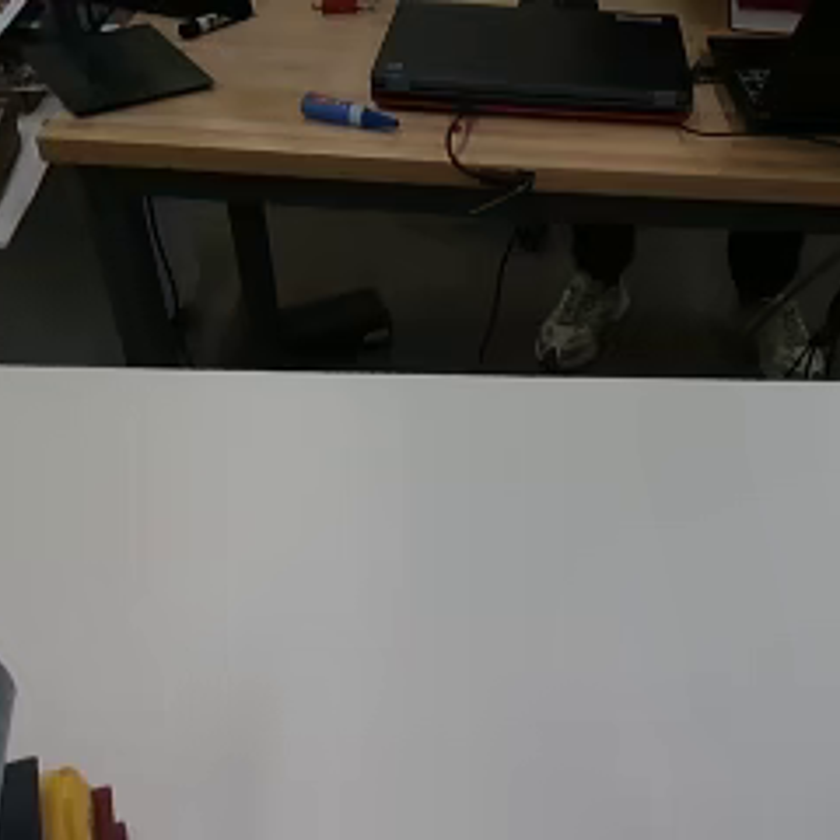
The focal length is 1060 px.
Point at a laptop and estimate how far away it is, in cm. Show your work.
Pixel: (491, 61)
Opposite edges: (384, 51), (688, 68)
Apparent size = √((688 − 384)² + (68 − 51)²) = 304 px
Actual size ≈ 35.4 cm
Depth = focal length × actual size / apparent size = 1060 × 35.4 / 304 = 123.4 cm
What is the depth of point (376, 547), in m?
0.584
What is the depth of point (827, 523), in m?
0.609
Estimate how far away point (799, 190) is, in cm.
113.5
